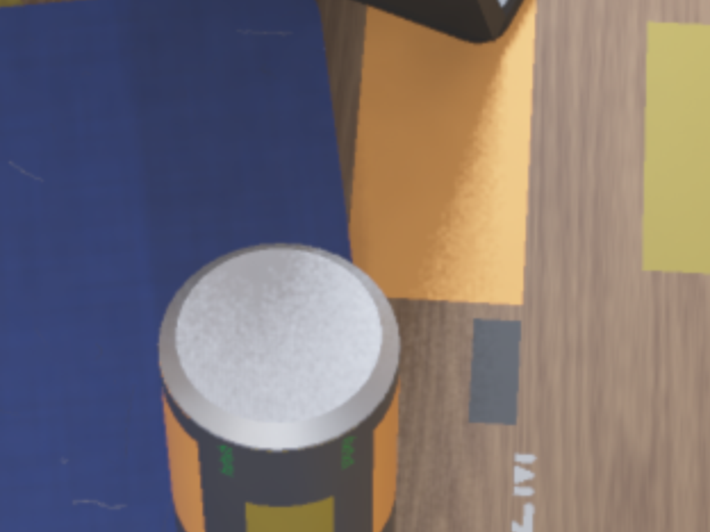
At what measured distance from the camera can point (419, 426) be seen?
0.815 meters

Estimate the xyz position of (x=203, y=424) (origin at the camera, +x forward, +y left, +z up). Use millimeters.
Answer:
(663, 33, -34)

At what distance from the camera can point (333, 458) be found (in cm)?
66.9

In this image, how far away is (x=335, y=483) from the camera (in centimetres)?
67.9

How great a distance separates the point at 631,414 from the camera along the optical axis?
817 millimetres

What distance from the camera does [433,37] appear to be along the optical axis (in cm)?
88.5

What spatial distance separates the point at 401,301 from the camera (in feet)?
2.744

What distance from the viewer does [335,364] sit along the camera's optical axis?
0.667 meters

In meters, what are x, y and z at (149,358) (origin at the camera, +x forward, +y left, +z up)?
(0.825, 0.055, -0.025)

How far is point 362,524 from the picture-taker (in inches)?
27.76

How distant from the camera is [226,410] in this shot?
2.168 ft
